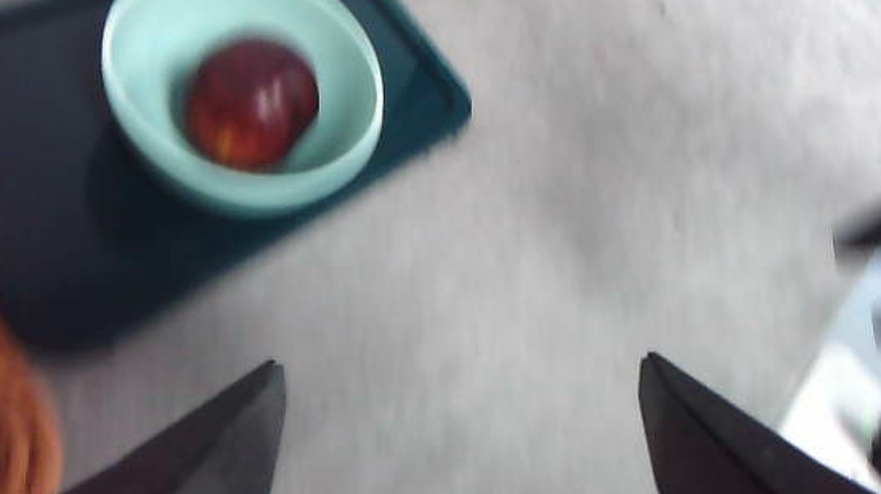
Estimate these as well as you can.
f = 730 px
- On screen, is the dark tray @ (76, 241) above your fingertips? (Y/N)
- Y.
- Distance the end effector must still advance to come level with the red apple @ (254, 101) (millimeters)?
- The red apple @ (254, 101) lies ahead of the gripper tips, along the gripper axis, by 217 mm.
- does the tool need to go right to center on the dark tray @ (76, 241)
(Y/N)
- N
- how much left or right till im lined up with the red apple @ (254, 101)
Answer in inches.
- The lateral shift required before the jaws line up with the red apple @ (254, 101) is 3.8 in left.
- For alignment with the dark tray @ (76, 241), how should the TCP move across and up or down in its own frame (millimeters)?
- To center the dark tray @ (76, 241) on the tool axis, the gripper moves 168 mm left and 55 mm down.
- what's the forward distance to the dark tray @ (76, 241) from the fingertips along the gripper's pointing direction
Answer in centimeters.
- Moving straight along its axis, the tool tip reaches the level of the dark tray @ (76, 241) after 18.5 cm.
